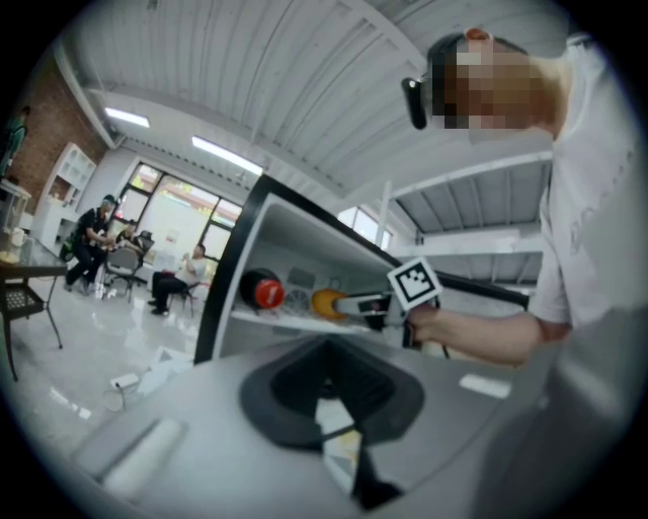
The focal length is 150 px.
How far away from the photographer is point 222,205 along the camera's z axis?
316.0 cm

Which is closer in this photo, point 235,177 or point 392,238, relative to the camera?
point 235,177

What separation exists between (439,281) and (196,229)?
4.164 meters

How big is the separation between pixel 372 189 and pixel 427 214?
1.266 m

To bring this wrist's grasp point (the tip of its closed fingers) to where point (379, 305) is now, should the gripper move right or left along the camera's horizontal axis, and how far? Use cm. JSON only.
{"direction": "right", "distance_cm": 8.6}

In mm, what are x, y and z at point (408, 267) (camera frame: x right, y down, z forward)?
(134, 12, 229)

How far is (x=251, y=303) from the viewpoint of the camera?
0.189 meters

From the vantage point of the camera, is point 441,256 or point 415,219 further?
point 415,219

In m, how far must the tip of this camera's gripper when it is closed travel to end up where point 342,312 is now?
0.180

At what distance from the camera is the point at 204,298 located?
2.821 m

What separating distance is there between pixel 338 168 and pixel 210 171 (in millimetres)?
3045

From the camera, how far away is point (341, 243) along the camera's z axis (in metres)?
0.276

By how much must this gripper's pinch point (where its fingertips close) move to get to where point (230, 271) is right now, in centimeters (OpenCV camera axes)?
(-11.8, -4.0, 5.0)

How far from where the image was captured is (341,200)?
2524 mm

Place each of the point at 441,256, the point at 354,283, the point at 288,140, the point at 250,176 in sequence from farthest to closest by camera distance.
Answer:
the point at 250,176, the point at 288,140, the point at 441,256, the point at 354,283

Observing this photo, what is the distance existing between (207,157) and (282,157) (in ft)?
6.282

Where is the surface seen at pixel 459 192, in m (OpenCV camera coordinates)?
(0.796, -0.402, 0.692)

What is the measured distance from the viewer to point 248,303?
193 mm

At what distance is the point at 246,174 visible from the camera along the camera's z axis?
2728mm

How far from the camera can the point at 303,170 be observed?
2.110m

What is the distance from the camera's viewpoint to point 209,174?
277.1cm

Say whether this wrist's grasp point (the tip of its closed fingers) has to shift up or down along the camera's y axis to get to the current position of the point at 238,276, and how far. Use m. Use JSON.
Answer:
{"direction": "up", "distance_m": 0.034}

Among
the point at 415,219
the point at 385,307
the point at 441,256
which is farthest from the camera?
the point at 415,219

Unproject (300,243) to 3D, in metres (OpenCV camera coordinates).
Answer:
(-0.057, -0.035, 0.339)

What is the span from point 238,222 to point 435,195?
108.3 cm

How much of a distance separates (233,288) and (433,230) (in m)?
1.465

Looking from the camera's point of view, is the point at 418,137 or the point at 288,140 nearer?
the point at 418,137
